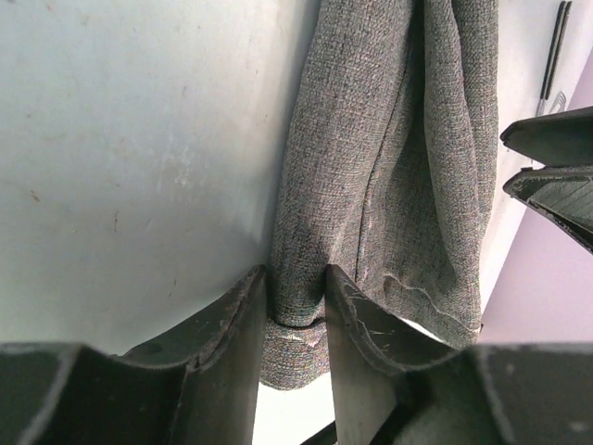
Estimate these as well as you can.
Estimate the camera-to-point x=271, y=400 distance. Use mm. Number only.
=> 195
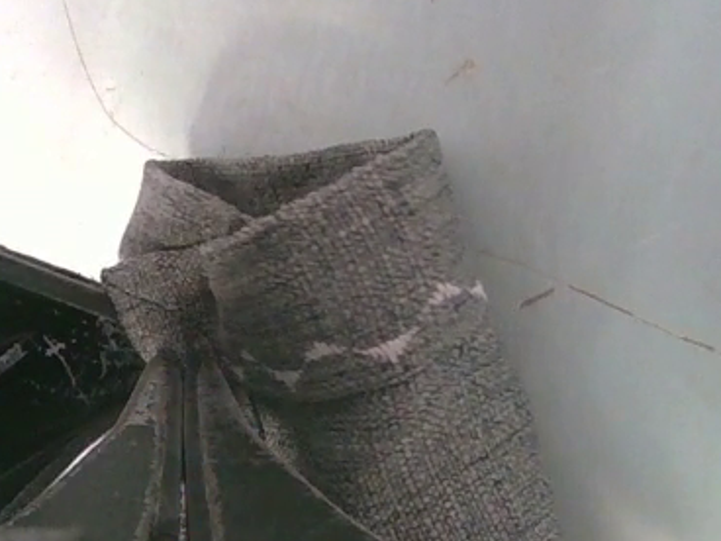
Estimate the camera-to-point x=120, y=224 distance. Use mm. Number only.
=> 202
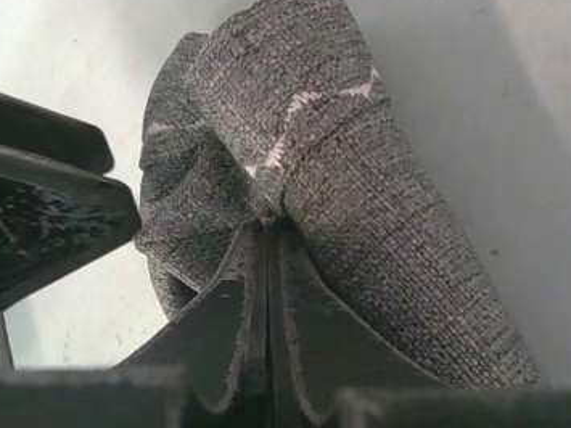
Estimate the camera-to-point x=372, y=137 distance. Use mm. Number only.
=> 113
